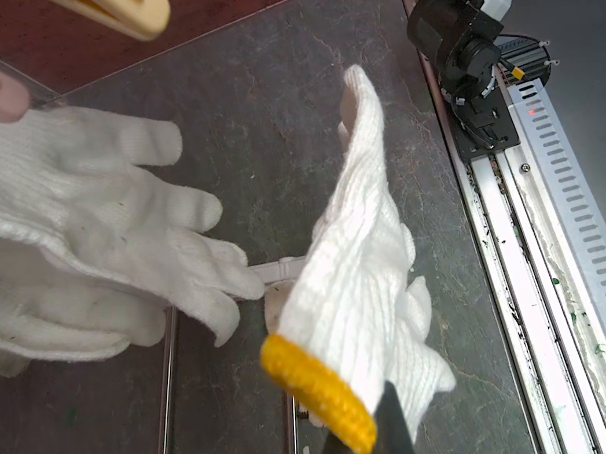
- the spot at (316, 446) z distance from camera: 455 mm
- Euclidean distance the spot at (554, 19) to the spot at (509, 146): 182 mm
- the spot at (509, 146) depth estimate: 424 mm
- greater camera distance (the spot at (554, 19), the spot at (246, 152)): The spot at (246, 152)
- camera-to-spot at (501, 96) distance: 438 mm
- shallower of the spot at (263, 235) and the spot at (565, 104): The spot at (565, 104)
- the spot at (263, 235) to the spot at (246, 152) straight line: 127 mm
